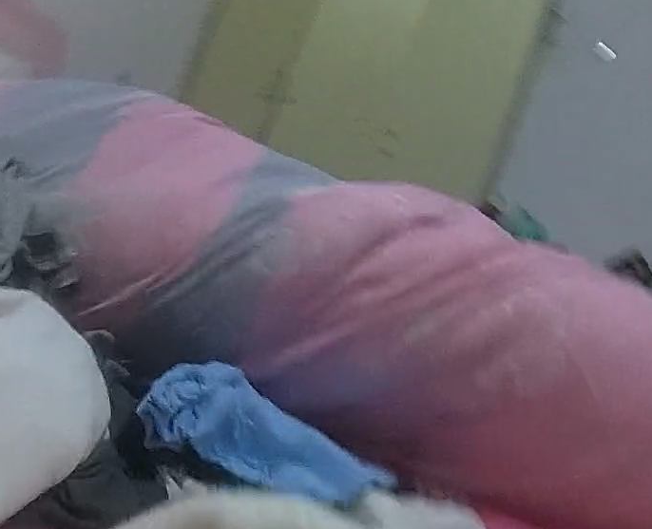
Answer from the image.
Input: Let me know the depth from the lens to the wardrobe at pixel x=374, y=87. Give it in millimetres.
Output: 2139 millimetres
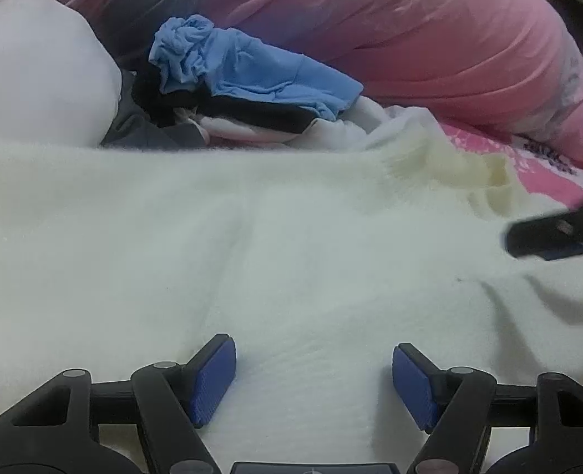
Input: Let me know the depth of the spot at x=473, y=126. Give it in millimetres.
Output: 599 millimetres
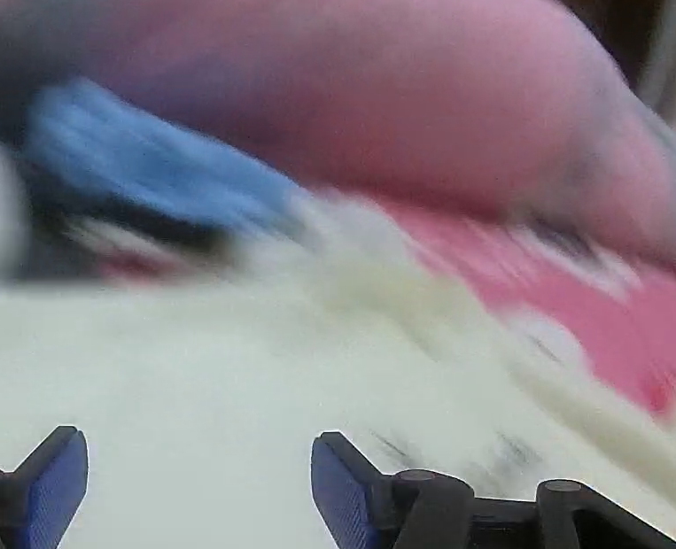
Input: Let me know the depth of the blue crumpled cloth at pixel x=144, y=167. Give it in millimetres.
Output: 427 millimetres
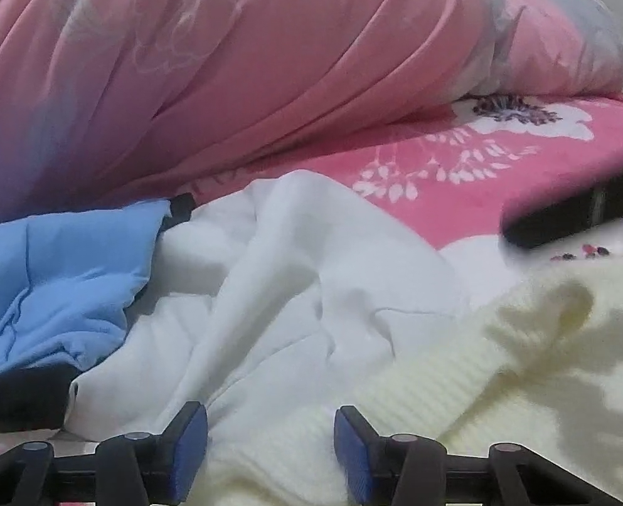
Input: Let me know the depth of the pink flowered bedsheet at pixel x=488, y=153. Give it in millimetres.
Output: 404 millimetres
